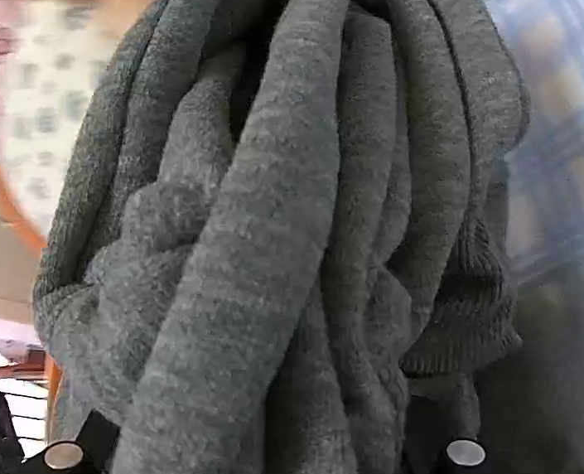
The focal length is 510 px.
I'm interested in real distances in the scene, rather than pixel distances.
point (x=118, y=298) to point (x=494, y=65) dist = 9.2 centimeters.
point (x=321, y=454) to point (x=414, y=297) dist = 4.2 centimeters.
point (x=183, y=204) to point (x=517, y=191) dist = 21.3 centimeters.
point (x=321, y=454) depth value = 6.9 centimeters.
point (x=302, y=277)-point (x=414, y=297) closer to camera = Point (x=302, y=277).
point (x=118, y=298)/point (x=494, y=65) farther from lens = Point (x=494, y=65).
